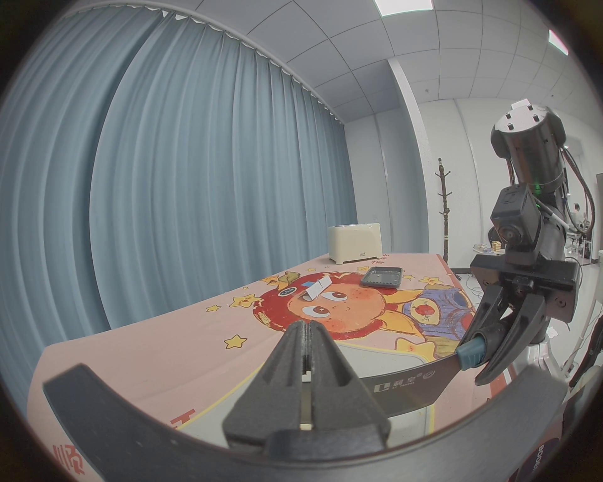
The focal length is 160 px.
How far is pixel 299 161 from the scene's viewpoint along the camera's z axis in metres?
1.601

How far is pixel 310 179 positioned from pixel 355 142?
1.826 metres

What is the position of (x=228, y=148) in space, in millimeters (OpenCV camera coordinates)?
(-501, -622, 957)

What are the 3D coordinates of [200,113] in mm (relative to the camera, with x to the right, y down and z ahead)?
(-651, -812, 772)

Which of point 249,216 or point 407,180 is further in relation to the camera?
point 407,180

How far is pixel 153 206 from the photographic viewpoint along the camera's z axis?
0.650 metres

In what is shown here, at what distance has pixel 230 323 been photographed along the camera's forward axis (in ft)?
0.935

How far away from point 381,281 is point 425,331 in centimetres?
19.6

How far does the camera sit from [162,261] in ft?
2.245

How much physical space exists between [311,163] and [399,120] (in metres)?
2.046

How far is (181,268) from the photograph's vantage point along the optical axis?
28.90 inches

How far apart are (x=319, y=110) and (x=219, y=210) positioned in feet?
7.359

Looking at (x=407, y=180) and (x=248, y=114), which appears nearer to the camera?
(x=248, y=114)

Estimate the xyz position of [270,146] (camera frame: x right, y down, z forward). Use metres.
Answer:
(-0.274, -0.800, 1.263)

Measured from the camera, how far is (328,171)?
2.112 metres

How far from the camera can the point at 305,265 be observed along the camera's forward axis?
71.3 cm

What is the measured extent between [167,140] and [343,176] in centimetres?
241.4

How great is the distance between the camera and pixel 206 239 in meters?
0.863

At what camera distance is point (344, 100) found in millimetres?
2107

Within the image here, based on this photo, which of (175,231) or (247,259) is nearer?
(175,231)

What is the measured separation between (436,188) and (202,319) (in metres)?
1.950

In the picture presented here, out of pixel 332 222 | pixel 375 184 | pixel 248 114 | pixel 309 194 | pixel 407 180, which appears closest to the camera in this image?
pixel 248 114

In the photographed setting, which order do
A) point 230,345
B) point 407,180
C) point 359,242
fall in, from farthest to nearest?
point 407,180 → point 359,242 → point 230,345
